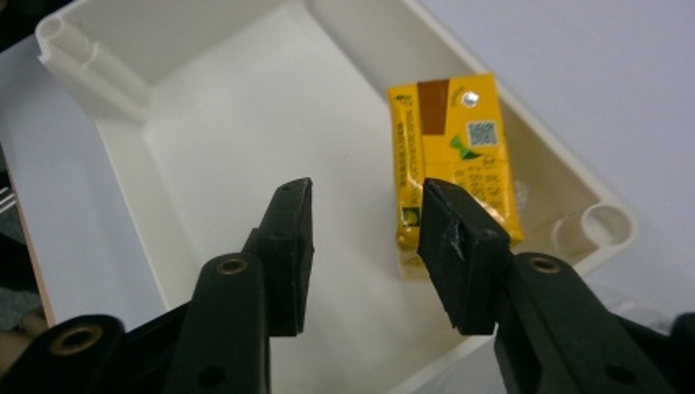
Q1. From this vantage point, how far off is pixel (563, 20)? No need to be exact.
A1. 10 inches.

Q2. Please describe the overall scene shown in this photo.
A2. A white plastic tray with raised sides rests on a pale surface and holds a small yellow drink carton near its right side. The black fingers of a gripper extend into view from the bottom of the photo, with the right finger partly overlapping the carton.

Q3. Find how much deeper pixel (220, 196) is than the yellow juice carton located at (454, 161) in this image. No need to be exact.
A3. 5 inches.

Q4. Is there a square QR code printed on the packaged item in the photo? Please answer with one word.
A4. Yes

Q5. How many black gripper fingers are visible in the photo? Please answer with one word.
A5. Two

